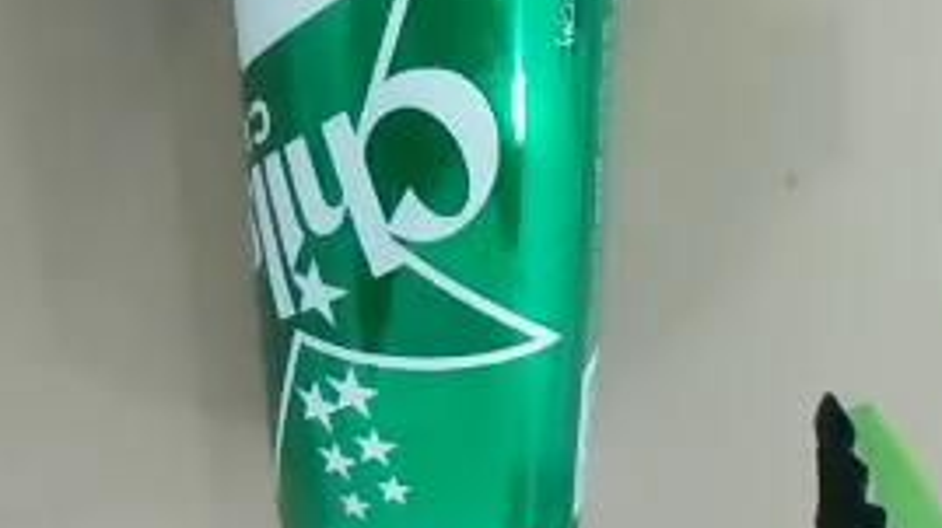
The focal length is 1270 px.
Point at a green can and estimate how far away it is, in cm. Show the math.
Position in the image: (425, 152)
Edges: (250, 150), (604, 150)
Size in pixels = 604 - 250 = 354 px
Real size ≈ 4.6 cm
Depth = focal length · real size / size in pixels = 1270 · 4.6 / 354 = 16.5 cm
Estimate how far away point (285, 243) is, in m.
0.167
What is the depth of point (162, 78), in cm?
19.9
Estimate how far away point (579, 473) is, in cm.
19.2
